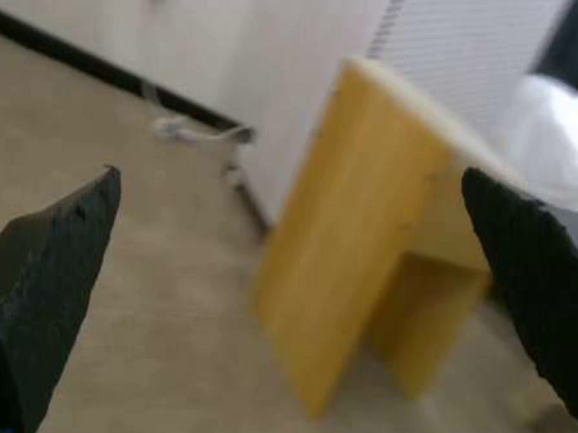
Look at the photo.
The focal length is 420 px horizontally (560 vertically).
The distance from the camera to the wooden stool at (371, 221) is 633 mm.
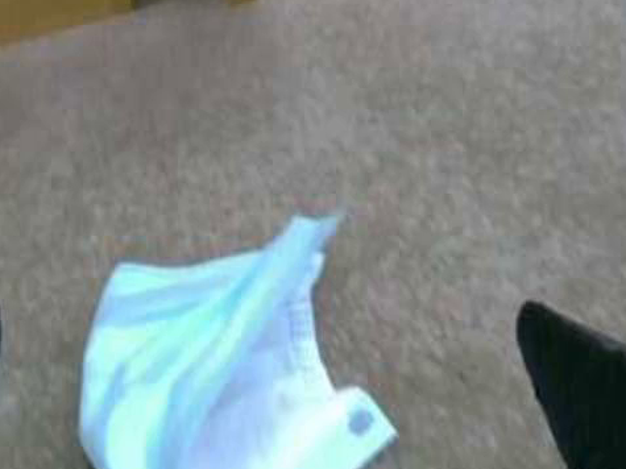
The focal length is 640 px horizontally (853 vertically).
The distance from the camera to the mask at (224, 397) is 203 mm.
